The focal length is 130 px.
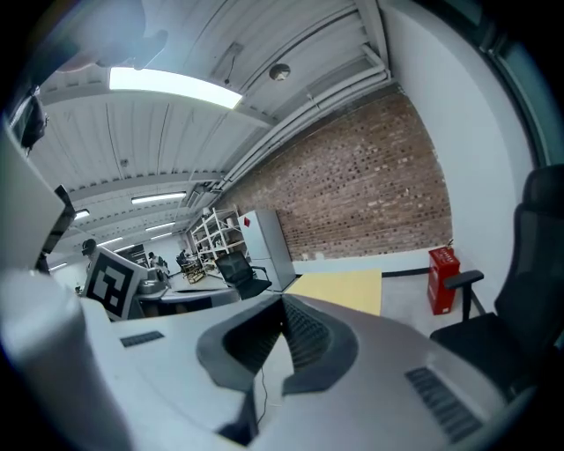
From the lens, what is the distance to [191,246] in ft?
16.03

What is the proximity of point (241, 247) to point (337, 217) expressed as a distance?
2.73 m

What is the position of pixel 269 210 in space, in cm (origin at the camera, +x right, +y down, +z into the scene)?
(-25.0, -30.8, 236.0)

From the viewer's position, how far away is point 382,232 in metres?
1.54

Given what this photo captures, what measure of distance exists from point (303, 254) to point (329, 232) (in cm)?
66.5

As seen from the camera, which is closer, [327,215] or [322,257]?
[327,215]

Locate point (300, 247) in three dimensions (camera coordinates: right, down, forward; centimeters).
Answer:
(31.0, 36.5, 241.5)

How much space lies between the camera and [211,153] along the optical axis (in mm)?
2159

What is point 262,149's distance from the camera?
6.697 ft

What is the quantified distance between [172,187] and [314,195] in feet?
10.76

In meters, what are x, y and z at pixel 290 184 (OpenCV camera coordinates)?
(0.123, -0.750, 2.219)

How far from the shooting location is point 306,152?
1907 mm

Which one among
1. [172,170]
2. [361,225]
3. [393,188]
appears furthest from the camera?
[172,170]

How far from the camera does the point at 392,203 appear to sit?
138.4cm

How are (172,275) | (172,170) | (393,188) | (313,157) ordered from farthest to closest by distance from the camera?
(172,275), (172,170), (313,157), (393,188)

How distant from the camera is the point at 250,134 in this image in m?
2.05

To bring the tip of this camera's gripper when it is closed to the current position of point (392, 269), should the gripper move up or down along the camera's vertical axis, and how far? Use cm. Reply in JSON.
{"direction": "down", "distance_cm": 52.2}

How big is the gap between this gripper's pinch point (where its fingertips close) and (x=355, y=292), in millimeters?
705

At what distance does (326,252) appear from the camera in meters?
2.11

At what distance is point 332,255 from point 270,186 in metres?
1.67

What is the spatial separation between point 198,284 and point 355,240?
4.73m

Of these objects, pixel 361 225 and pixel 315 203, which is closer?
pixel 361 225

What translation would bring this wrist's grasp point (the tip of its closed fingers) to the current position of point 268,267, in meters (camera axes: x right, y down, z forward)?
(-0.246, 0.615, 2.099)

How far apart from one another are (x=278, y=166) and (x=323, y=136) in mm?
920

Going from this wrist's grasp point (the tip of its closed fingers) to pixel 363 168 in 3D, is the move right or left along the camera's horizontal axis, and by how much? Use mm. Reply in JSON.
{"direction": "right", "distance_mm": 1053}

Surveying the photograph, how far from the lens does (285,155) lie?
2138mm
